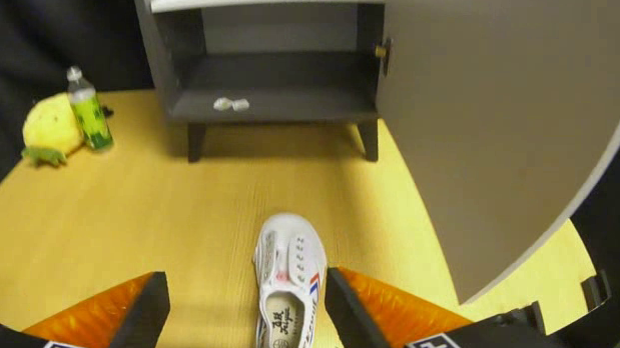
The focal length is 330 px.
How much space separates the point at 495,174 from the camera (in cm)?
21.4

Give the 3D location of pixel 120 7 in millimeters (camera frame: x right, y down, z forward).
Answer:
(-457, -476, 616)

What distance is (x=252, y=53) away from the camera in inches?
26.45

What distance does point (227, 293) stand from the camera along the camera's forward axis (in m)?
0.370

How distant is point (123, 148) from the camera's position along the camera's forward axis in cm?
60.9

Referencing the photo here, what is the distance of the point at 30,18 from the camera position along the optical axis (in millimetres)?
531

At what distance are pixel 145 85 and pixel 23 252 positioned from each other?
0.619 meters

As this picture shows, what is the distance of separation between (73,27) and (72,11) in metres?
0.052

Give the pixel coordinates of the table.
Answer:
(117,217)

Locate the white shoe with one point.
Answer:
[287,287]

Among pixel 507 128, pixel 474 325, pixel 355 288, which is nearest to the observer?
pixel 474 325

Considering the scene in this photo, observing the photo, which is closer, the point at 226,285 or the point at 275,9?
the point at 226,285

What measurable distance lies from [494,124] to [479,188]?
0.059 meters

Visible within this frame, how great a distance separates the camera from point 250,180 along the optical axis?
52.7 centimetres

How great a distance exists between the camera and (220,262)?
0.407 meters

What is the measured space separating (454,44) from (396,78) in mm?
158

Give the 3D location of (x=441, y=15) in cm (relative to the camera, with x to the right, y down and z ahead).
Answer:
(12.8, -15.7, 25.0)

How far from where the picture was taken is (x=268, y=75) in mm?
584

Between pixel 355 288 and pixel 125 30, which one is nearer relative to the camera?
pixel 355 288
